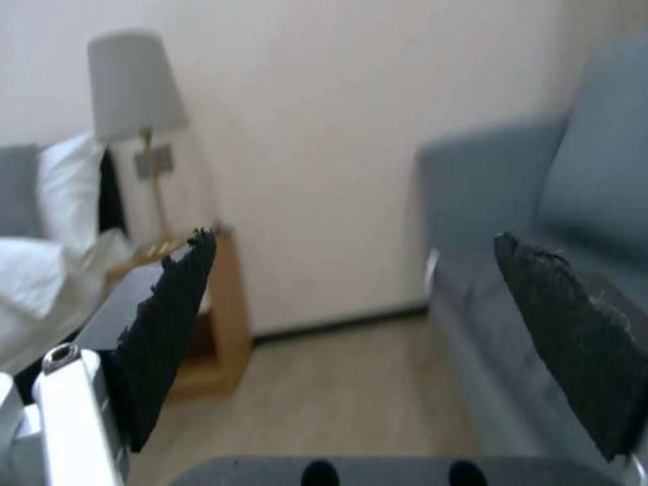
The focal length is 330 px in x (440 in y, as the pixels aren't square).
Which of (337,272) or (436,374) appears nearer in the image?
(436,374)

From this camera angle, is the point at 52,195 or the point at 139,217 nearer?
the point at 52,195

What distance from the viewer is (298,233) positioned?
1.46 meters

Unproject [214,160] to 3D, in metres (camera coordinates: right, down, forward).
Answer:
(-0.483, -0.275, 1.444)

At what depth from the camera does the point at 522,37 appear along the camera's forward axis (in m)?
1.26

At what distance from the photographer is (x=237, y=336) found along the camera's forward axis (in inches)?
54.13

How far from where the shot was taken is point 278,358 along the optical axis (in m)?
1.43

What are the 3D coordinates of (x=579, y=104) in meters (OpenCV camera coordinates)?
(0.816, -0.332, 1.040)

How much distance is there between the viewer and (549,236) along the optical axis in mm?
1050

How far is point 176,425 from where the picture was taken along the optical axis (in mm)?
1161

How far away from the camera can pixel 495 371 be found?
2.030ft

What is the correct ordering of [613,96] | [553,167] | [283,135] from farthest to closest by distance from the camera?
[283,135] → [553,167] → [613,96]

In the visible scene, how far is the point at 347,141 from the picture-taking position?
138.3 cm

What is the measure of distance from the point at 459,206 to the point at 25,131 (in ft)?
6.22

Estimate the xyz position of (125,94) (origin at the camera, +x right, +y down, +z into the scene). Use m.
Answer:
(-0.668, -0.376, 1.100)

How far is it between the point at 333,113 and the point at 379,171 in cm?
26.9

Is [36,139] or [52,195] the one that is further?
[36,139]

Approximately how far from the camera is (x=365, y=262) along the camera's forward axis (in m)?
1.46

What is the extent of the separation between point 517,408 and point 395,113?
1.01m

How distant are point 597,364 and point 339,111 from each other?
1.36 metres

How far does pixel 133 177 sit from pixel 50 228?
0.37m

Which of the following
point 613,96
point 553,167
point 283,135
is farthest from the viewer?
point 283,135

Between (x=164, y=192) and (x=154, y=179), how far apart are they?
230 millimetres
